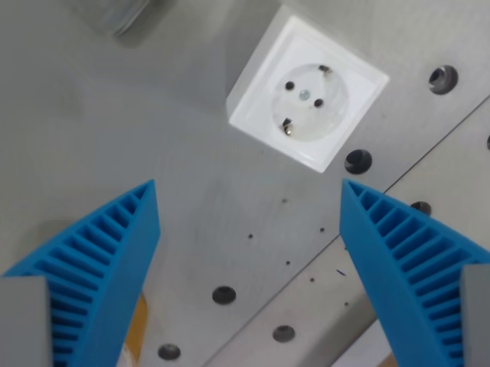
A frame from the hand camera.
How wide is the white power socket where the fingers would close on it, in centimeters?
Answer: 7.1 cm
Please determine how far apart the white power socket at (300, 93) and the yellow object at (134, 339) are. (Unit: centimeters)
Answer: 20.1 cm
